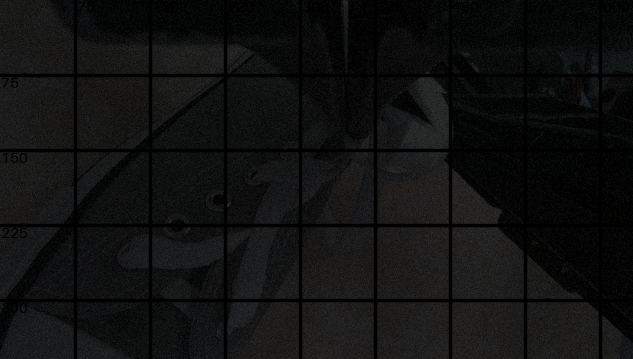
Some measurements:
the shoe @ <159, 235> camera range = 0.141 metres.
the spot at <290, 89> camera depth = 0.175 metres.
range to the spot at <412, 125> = 0.132 metres.
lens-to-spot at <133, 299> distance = 0.131 metres.
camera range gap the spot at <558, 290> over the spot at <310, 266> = 0.180 metres.
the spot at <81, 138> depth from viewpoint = 0.168 metres.
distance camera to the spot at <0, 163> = 0.153 metres.
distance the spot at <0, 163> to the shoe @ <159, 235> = 0.067 metres.
